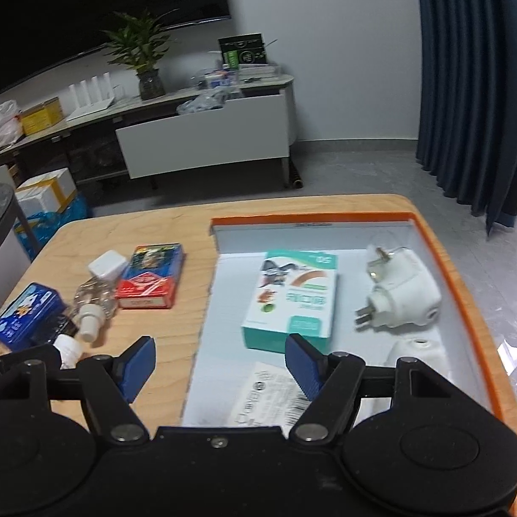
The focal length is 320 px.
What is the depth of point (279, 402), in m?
0.192
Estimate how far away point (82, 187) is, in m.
1.349
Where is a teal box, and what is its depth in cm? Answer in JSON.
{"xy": [293, 298], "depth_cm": 25.5}
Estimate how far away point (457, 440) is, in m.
0.042
